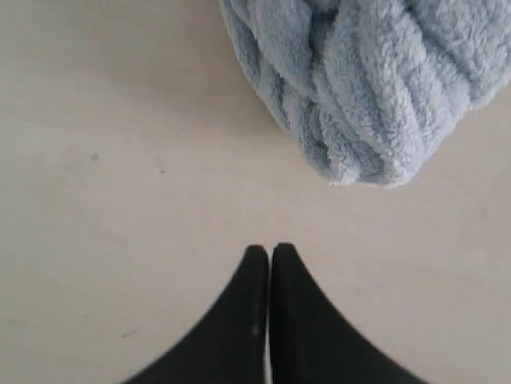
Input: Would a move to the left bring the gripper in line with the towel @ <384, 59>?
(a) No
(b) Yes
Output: a
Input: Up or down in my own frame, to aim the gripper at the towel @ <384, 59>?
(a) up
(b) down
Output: a
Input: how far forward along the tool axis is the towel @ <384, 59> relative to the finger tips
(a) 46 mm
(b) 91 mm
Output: a
